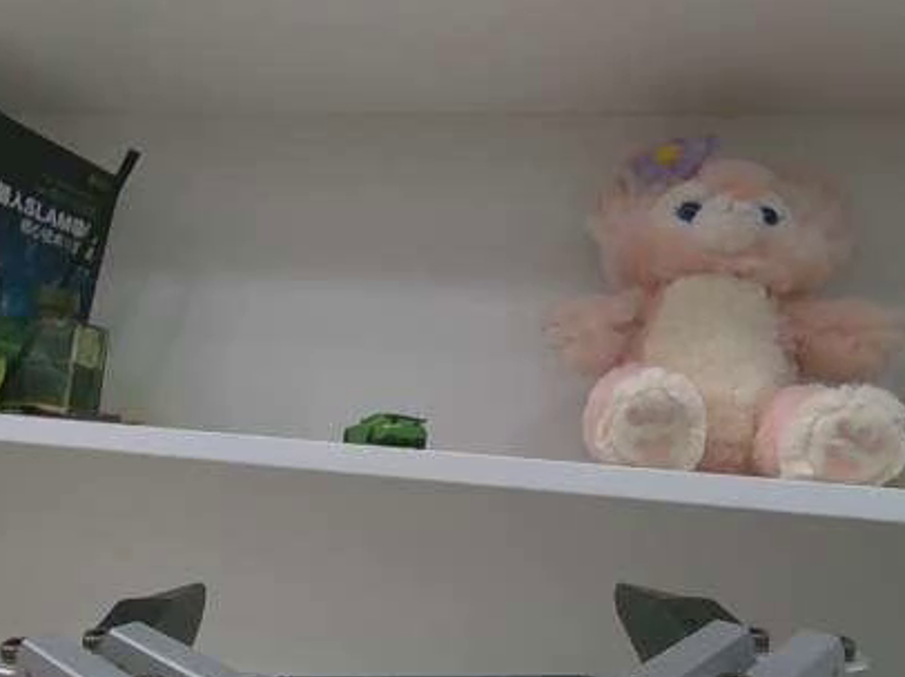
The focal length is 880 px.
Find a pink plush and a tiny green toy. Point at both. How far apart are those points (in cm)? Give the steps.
Pink plush: pixel (712, 348), depth ~ 60.2 cm
Tiny green toy: pixel (386, 430), depth ~ 57.3 cm
Gap across the image ~ 23.1 cm
Depth gap = 60.2 - 57.3 = 2.9 cm
Total distance = sqrt(gap across the image**2 + depth gap**2) = sqrt(23.1**2 + 2.9**2) = 23.3 cm
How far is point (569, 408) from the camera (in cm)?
76.0
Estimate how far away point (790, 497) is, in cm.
49.2
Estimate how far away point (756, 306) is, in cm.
61.9
